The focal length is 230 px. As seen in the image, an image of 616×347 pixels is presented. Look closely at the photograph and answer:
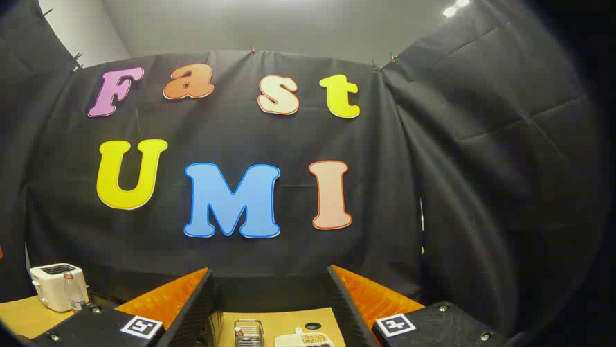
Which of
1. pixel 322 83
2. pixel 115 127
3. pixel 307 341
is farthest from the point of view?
pixel 322 83

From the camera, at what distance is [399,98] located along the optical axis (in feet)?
3.229

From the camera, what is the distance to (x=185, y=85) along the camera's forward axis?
77.4 centimetres

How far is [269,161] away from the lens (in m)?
0.783

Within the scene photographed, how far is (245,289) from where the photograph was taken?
0.645m

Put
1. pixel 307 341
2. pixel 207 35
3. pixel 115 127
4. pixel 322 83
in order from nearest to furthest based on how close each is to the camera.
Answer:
pixel 307 341 → pixel 115 127 → pixel 322 83 → pixel 207 35

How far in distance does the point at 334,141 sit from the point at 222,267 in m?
0.679

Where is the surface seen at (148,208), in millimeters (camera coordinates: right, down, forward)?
(-549, 141, 621)

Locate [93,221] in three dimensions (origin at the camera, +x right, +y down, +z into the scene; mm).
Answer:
(-808, 214, 534)

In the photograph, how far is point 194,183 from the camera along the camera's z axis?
0.683 metres

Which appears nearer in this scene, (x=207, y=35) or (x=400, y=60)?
(x=400, y=60)

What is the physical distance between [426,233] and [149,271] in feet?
3.555

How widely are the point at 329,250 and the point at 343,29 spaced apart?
2243mm

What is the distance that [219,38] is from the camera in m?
1.832

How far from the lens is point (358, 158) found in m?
0.891

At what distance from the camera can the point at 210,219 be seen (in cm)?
67.8

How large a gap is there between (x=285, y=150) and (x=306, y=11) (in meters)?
1.848

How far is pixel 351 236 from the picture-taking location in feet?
2.624

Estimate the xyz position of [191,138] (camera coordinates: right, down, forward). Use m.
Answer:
(-0.422, -0.151, 0.726)

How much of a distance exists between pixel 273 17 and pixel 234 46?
61.5 cm

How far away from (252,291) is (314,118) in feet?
2.563

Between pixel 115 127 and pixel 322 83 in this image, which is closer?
pixel 115 127

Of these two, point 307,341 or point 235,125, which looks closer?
point 307,341
